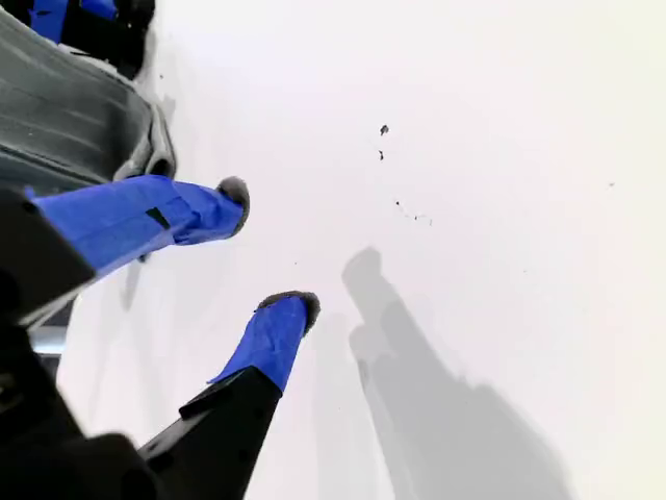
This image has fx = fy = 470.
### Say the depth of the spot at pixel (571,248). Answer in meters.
0.097 meters.

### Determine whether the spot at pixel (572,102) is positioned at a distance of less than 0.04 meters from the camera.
No.

